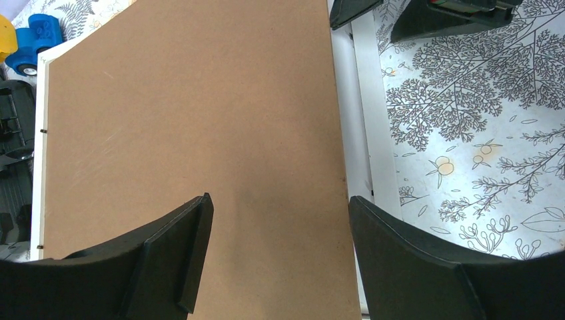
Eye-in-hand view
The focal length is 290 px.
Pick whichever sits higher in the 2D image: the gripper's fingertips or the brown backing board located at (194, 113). the brown backing board located at (194, 113)
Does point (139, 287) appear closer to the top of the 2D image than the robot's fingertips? no
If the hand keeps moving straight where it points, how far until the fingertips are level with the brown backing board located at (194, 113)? 15.0 cm
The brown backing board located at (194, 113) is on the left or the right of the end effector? left
